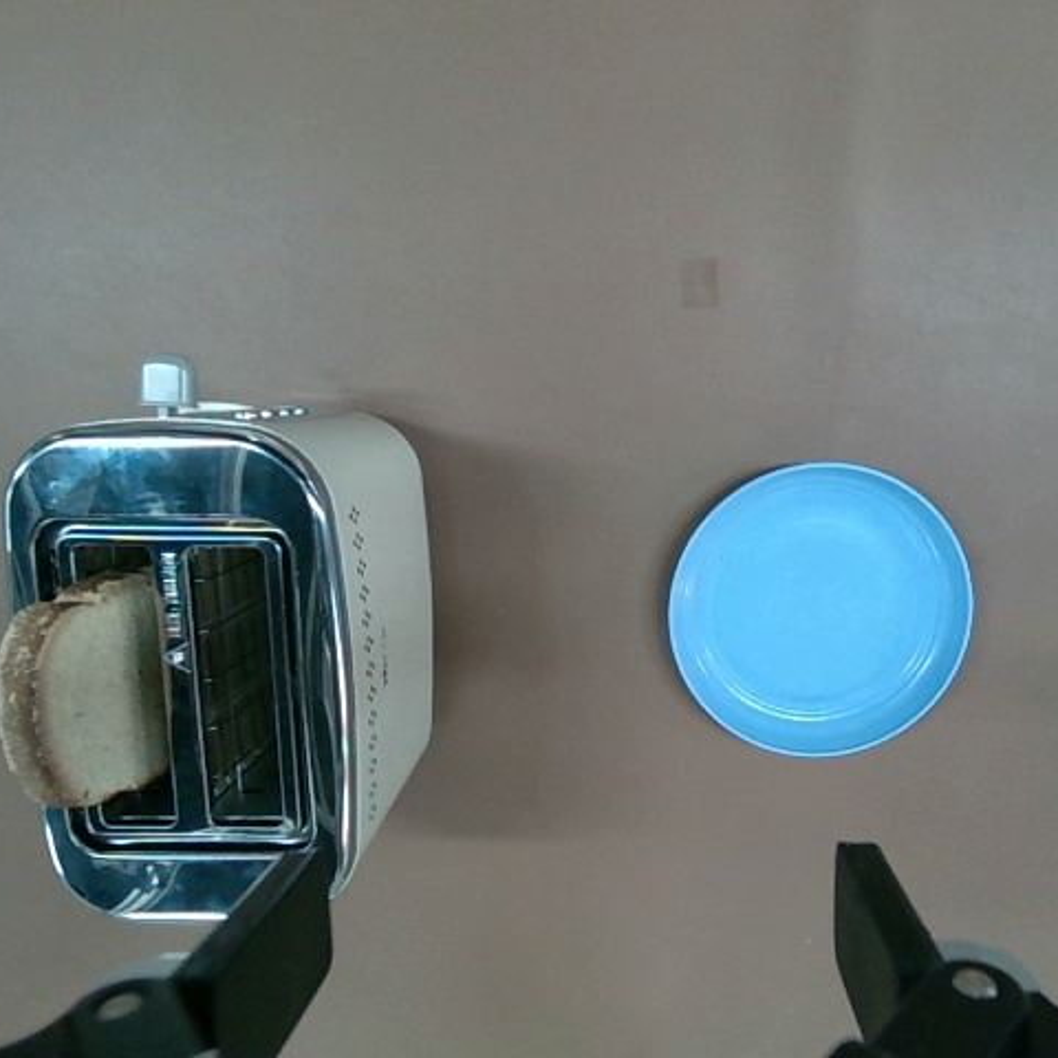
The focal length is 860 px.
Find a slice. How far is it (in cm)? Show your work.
Pixel: (84, 726)
Edges: (76, 584), (87, 804)
Apparent span = √((87 − 76)² + (804 − 584)²) = 220 px
Physical span ≈ 9.9 cm
Distance from the camera = focal length × physical span / apparent span = 860 × 9.9 / 220 = 38.7 cm
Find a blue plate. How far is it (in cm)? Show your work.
Pixel: (823, 585)
Edges: (671, 609), (970, 609)
Apparent span = 970 − 671 = 299 px
Physical span ≈ 19.8 cm
Distance from the camera = focal length × physical span / apparent span = 860 × 19.8 / 299 = 56.9 cm
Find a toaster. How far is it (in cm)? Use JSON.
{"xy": [274, 519], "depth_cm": 38.3}
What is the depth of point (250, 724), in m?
0.429
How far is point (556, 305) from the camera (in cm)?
54.3
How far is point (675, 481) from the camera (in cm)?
56.4
